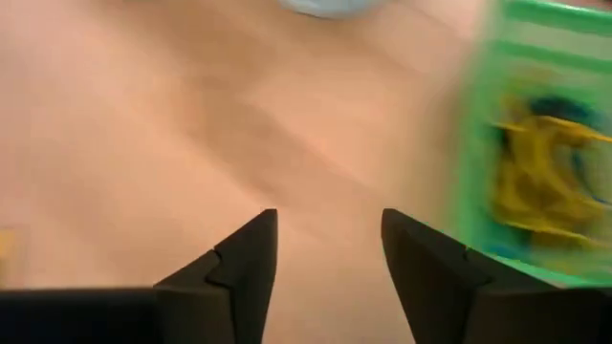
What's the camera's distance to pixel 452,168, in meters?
Its depth is about 0.207 m.
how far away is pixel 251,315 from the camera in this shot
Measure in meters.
Maybe 0.072 m.
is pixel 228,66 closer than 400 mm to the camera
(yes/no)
yes
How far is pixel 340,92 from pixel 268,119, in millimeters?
I get 56 mm.
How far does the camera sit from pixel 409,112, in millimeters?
About 219 mm from the camera.
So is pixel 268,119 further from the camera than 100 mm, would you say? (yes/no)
yes
